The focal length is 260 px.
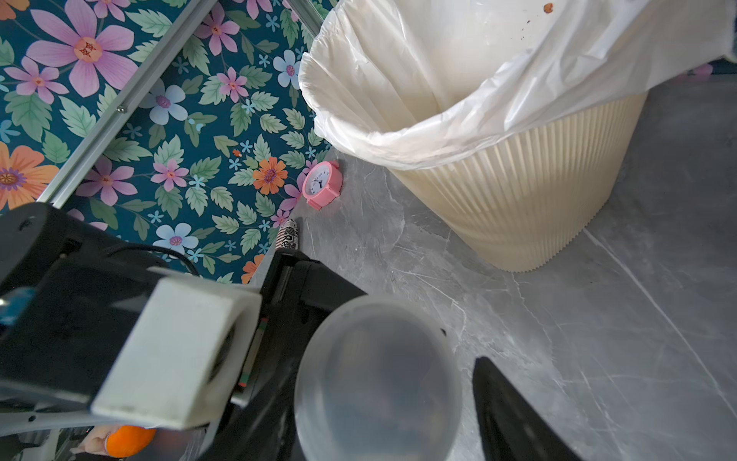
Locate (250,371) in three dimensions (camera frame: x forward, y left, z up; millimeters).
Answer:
(132, 67, -70)

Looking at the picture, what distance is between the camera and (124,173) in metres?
0.549

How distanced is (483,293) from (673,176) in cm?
25.9

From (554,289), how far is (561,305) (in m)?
0.019

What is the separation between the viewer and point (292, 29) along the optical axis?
0.676 meters

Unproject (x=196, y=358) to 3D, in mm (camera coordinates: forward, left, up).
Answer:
(67, 48, -32)

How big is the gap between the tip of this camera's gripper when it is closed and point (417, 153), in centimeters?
9.8

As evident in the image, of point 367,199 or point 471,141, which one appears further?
point 367,199

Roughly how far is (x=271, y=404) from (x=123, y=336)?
0.041 m

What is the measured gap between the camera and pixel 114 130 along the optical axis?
50.2 cm

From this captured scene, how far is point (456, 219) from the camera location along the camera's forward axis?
0.240m

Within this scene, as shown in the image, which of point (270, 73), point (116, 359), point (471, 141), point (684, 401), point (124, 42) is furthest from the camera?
point (270, 73)

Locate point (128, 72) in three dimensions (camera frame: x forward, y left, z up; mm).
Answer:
(501, 493, 275)

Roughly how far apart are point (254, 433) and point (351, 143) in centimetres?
14.2

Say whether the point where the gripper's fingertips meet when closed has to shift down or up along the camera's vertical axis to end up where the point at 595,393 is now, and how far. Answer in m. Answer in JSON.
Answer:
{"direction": "down", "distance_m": 0.116}

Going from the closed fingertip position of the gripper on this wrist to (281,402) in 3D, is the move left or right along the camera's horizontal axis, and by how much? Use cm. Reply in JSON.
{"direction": "left", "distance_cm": 3.1}

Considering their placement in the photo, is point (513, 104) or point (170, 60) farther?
point (170, 60)

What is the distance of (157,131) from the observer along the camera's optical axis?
0.563 metres

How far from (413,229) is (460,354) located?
21.0 centimetres

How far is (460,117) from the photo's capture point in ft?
0.381

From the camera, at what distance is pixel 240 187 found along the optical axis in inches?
27.76

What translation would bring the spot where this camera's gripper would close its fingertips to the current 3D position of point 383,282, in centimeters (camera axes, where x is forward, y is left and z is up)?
(37.7, -0.6, -4.9)

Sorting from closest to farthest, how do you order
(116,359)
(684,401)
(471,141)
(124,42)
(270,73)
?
1. (116,359)
2. (471,141)
3. (684,401)
4. (124,42)
5. (270,73)

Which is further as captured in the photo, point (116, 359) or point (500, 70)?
point (500, 70)

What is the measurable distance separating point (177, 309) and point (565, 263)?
0.396 m

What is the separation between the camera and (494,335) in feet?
1.125

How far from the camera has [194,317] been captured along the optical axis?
6.9 cm
